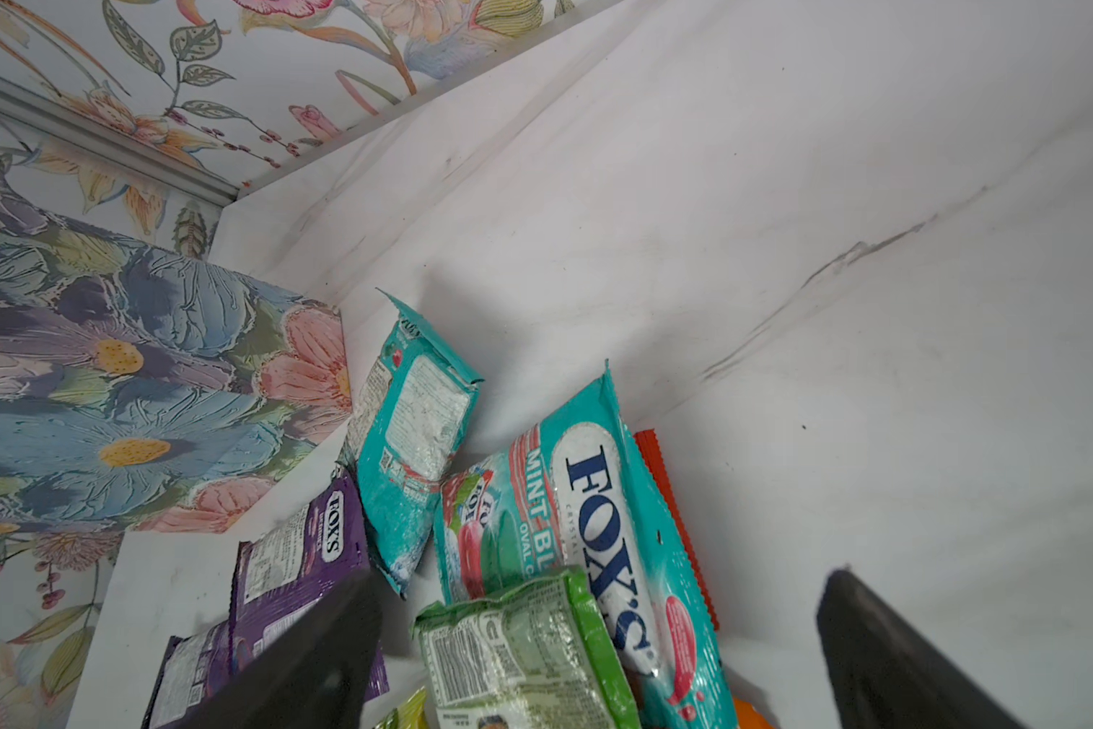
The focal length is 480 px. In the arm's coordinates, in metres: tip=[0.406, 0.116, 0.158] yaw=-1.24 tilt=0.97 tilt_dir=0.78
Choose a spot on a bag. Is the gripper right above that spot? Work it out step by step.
Bag: pixel (534, 694)
Where the gripper would land: (768, 556)
Gap right in the image ~ -0.093 m
Gap up in the image ~ -0.050 m
Image right, in the arm's axes = (cos(yaw), sin(yaw)) = (cos(-1.24), sin(-1.24)) = (0.325, -0.946)
Image up, in the arm's axes = (-sin(yaw), cos(yaw)) = (0.946, 0.325)
Move = gap right * image right + gap up * image up = -0.093 * (0.325, -0.946) + (-0.050) * (0.946, 0.325) = (-0.078, 0.072) m
Target = tip + move = (0.406, 0.116) + (-0.078, 0.072) = (0.328, 0.188) m
Distance to move = sqrt((-0.078)**2 + 0.072**2) = 0.106 m
Lined up (within 0.02 m)? 0.106 >= 0.02, so no
